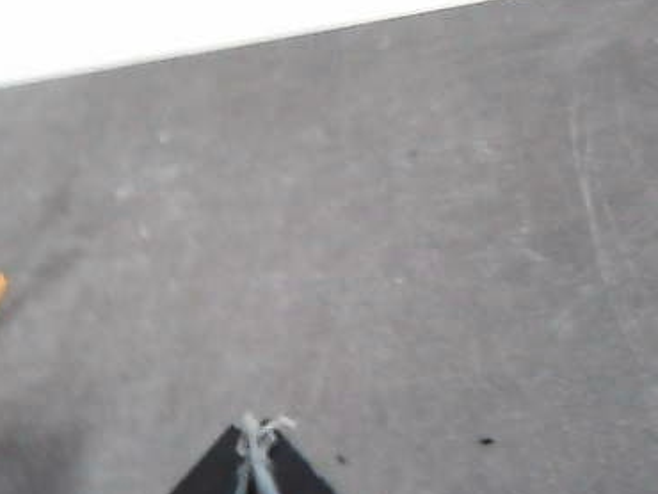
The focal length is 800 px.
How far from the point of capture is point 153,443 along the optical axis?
0.308 metres

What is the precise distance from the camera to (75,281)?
421 mm

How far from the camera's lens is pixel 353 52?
672 mm

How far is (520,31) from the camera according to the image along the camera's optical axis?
0.650 meters

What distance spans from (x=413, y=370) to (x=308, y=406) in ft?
0.148

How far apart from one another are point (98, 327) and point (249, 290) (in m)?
0.076

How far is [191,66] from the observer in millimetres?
705

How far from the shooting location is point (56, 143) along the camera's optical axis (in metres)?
0.598

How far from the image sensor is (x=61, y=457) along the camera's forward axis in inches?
12.09

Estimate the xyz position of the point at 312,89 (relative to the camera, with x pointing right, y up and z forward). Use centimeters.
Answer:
(-1.3, 11.9, 61.3)

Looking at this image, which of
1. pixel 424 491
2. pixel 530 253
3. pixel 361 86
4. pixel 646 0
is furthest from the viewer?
pixel 646 0

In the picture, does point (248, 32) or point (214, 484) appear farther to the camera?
point (248, 32)

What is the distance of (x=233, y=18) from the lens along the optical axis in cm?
73.4

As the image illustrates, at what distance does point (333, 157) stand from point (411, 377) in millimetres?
217

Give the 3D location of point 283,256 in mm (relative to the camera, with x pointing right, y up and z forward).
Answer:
(-23, -5, 414)

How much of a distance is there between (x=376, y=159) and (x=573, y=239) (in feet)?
0.473

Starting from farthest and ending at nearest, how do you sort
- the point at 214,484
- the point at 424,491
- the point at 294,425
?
the point at 294,425
the point at 424,491
the point at 214,484

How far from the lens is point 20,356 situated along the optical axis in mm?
369

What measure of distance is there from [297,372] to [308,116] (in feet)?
0.910

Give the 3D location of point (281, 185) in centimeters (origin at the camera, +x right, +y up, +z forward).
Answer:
(-2.9, 3.7, 48.6)

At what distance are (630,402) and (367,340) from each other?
0.344 feet

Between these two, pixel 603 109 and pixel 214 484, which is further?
pixel 603 109

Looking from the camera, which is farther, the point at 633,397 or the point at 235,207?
the point at 235,207
